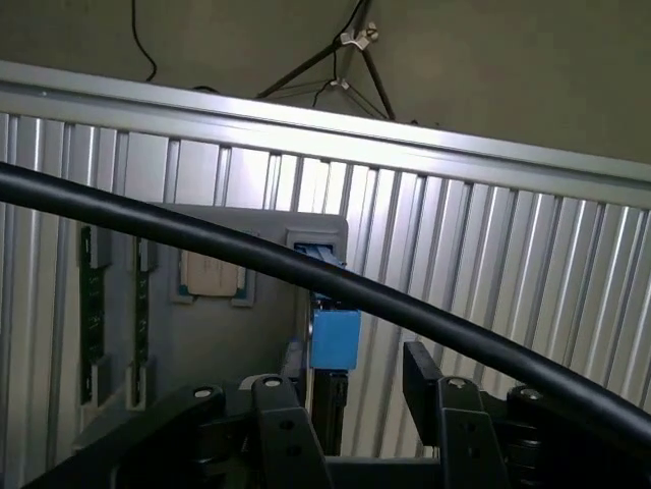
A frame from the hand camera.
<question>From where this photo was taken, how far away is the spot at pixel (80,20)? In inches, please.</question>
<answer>42.4 in.</answer>
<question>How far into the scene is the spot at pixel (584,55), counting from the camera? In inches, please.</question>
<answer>47.7 in.</answer>
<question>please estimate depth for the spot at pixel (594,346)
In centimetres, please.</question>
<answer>35.5 cm.</answer>
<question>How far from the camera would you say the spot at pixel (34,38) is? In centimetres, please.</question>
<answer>106.9 cm.</answer>
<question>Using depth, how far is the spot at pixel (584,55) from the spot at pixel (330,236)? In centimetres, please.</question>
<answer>134.3 cm.</answer>
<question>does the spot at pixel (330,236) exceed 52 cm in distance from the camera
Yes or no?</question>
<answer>No.</answer>
